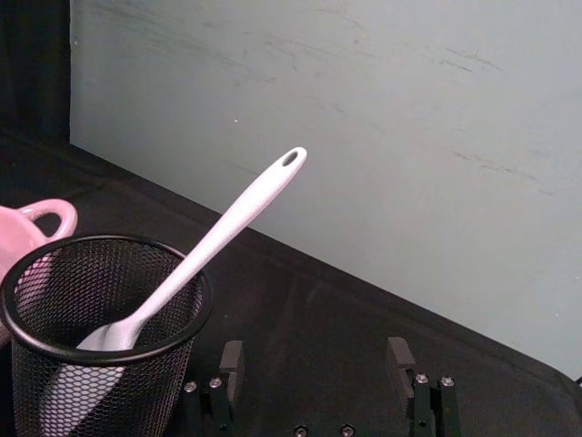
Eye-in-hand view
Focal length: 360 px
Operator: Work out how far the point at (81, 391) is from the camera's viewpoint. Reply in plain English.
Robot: The camera sees the point at (81, 391) at a depth of 14.4cm.
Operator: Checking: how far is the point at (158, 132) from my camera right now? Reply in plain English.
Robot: The camera is separated from the point at (158, 132) by 81.0cm.
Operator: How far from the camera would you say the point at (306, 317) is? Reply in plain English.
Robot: The estimated depth of the point at (306, 317) from the camera is 34.9cm.
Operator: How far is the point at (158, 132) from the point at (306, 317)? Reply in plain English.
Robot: The real-world distance between the point at (158, 132) and the point at (306, 317) is approximately 63.0cm.
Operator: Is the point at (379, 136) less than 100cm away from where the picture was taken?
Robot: yes
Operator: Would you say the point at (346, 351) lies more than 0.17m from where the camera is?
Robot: yes
